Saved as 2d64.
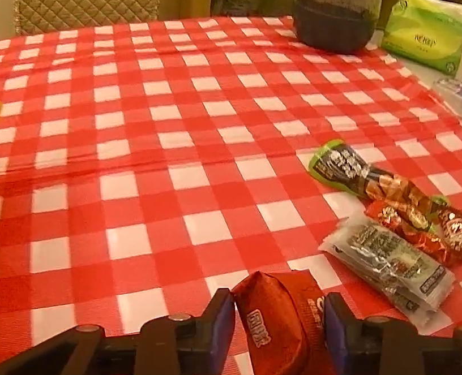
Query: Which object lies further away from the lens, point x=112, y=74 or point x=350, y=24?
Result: point x=350, y=24
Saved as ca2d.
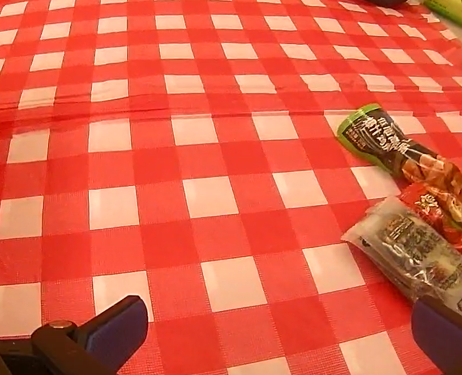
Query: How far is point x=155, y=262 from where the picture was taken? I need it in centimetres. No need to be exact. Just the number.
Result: 21
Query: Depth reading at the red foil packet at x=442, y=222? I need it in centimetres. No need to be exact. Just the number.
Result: 22
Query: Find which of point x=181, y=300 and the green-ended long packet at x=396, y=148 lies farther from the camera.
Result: green-ended long packet at x=396, y=148
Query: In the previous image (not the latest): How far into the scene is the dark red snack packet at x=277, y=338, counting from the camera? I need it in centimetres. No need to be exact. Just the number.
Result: 14
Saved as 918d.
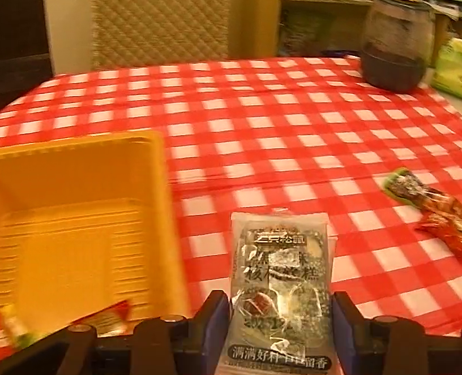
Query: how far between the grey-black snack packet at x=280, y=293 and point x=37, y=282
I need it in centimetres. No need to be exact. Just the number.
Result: 29
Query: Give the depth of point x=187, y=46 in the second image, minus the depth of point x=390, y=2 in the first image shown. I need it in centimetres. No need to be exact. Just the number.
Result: -80
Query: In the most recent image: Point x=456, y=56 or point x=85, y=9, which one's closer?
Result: point x=456, y=56
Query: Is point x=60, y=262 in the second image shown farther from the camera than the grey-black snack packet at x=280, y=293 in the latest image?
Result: yes
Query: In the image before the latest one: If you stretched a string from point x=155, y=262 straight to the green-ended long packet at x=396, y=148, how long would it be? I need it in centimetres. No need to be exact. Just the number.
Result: 17
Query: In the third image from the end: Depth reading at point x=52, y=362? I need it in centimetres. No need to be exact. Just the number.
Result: 9
